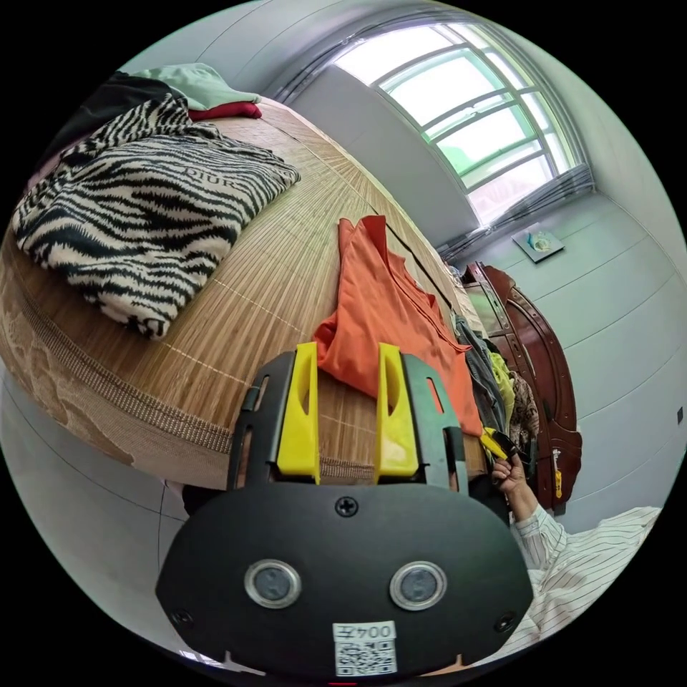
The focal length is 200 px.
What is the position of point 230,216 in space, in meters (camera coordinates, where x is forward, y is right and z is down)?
(0.136, -0.102, -0.117)

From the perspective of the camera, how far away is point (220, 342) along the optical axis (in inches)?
5.09

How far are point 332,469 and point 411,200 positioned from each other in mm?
2525

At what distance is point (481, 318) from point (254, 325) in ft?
6.35

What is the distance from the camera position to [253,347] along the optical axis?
14.8 cm

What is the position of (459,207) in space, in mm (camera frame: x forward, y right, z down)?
(1794, 1302, -1657)

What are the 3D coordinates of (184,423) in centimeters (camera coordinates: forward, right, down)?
(9.2, -9.6, 4.3)

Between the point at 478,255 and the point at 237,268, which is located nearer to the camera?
the point at 237,268

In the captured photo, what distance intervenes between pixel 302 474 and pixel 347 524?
25 millimetres

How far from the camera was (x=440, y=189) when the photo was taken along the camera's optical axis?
1.67 metres

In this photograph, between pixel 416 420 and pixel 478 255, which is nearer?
pixel 416 420

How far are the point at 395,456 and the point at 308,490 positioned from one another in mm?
32

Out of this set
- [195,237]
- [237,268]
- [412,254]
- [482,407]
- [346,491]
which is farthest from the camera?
[412,254]

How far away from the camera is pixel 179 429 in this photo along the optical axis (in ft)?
0.29

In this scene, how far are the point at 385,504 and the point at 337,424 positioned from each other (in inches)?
5.40

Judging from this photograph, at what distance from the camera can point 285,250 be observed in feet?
0.73

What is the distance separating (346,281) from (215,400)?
0.20 m

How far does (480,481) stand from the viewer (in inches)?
19.05

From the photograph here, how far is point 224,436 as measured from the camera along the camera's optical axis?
4.20 inches

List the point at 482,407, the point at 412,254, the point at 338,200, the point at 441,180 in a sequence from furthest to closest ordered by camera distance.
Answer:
the point at 441,180, the point at 412,254, the point at 482,407, the point at 338,200

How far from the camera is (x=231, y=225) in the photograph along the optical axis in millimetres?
138

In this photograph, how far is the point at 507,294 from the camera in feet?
5.18

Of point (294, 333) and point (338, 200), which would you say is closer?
point (294, 333)
